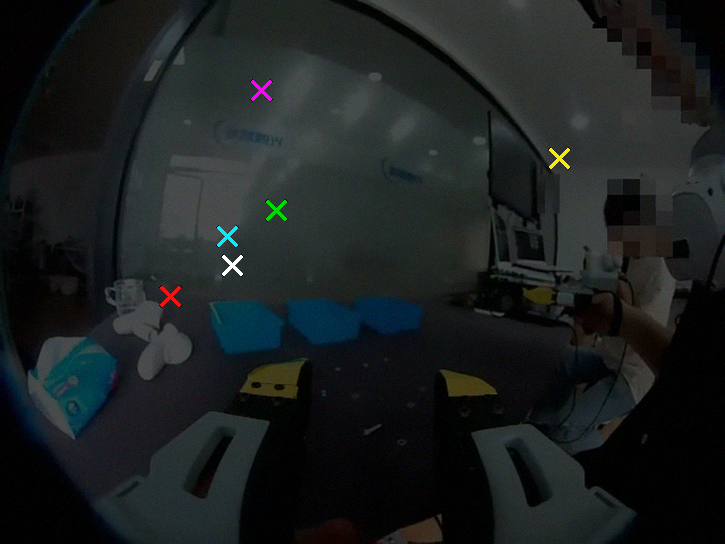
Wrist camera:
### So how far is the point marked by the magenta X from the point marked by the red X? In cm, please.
73.4

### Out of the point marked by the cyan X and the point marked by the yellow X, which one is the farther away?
point marked by the yellow X

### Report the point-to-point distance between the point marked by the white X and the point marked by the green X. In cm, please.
22.2

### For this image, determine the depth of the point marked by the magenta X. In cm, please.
60.4

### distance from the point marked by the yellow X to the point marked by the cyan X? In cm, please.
366.5

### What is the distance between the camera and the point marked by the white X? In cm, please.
64.7

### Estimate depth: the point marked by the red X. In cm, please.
53.6

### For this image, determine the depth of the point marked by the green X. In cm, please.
70.9

